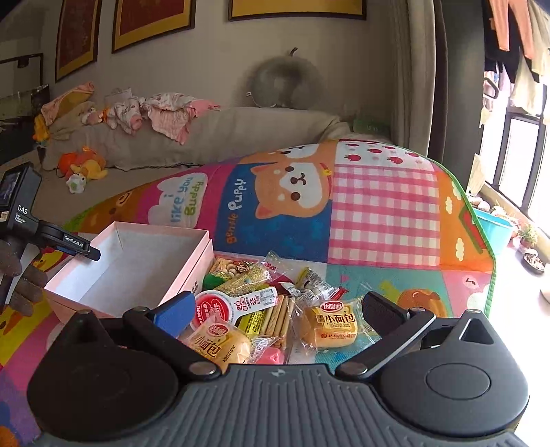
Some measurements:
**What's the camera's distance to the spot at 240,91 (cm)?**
Approximately 116.6cm.

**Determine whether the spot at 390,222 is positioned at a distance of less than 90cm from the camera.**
Yes.

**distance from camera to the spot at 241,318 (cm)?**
Approximately 29.7cm.

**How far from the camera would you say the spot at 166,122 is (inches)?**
Approximately 43.1in.

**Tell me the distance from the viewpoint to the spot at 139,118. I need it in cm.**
Approximately 109.2cm.

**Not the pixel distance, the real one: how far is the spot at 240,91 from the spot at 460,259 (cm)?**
Approximately 122.1cm.

